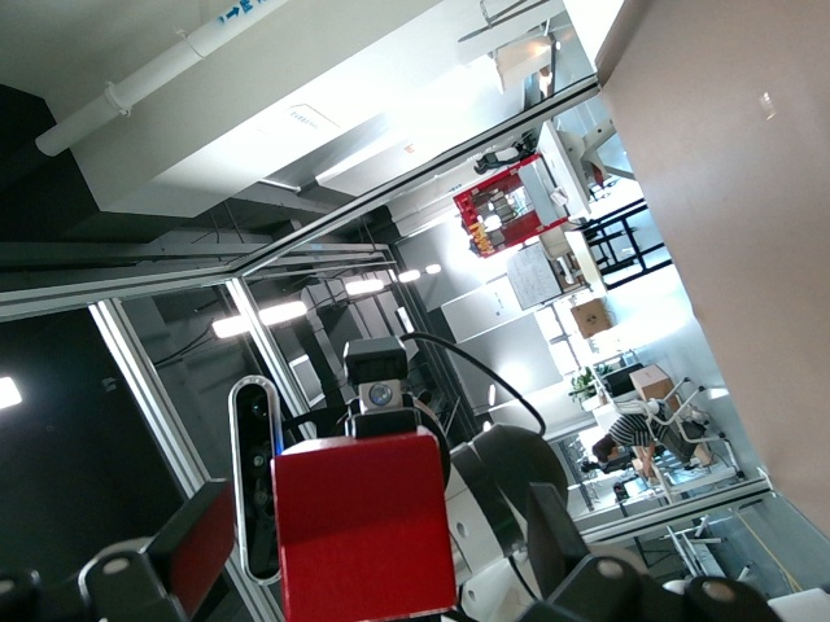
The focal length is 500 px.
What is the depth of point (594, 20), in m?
1.097
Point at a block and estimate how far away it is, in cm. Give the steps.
Position in the image: (363, 531)
Edge pixels: (278, 538), (446, 519)
Span in the image = sqrt((446 - 278)^2 + (538 - 519)^2) = 169 px
Physical span: about 6.0 cm
Depth = focal length * physical span / span in the image = 500 * 6.0 / 169 = 17.8 cm
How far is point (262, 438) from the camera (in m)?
0.280
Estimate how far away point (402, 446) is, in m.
0.184
